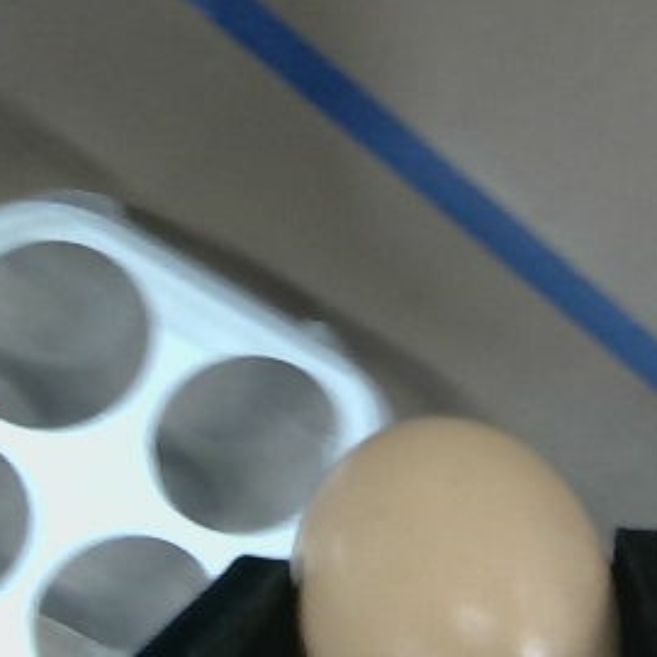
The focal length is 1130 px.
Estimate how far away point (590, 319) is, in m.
0.27
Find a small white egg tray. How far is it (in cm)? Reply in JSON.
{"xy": [81, 424], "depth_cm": 24.3}
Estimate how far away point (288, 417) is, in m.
0.26
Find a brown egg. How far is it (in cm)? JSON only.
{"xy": [458, 629], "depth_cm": 12.8}
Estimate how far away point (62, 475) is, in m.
0.24
